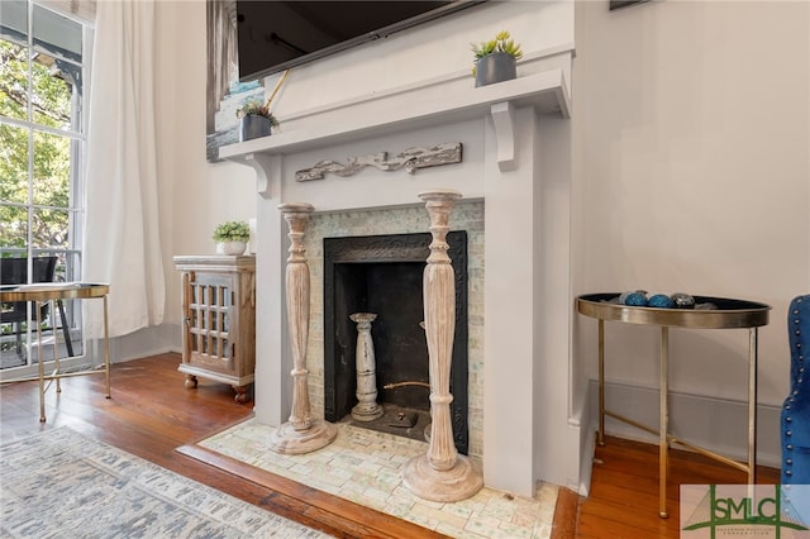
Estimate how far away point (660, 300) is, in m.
1.226
